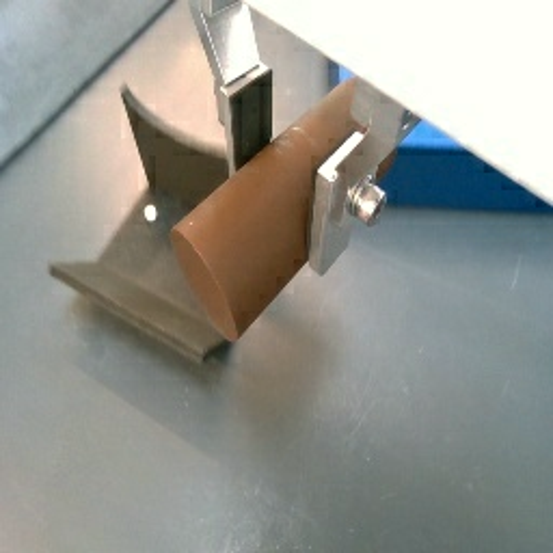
Q: So how far away from us is point column 279, row 297 in this picture, in millimeters? Tell me briefly.
A: The depth of point column 279, row 297 is 253 millimetres.
Q: If you measured from the camera, would point column 456, row 392 or point column 132, row 199 be closer? Use a full sentence.
A: Looking at point column 456, row 392 and point column 132, row 199, what sits nearer the lens is point column 456, row 392.
Q: Depth of point column 139, row 456 from the viewer, in millimeters? Use a full sentence.
A: The range from the camera to point column 139, row 456 is 205 millimetres.
Q: Tell me how far into the scene point column 165, row 351 sits, measured from the camera. Answer in millimeters. Use a full sentence.
A: Point column 165, row 351 lies at roughly 235 millimetres from the camera.
Q: What depth would a depth sensor at the camera report for point column 255, row 279, in millimeters? Use a full sentence.
A: Point column 255, row 279 lies at roughly 121 millimetres from the camera.
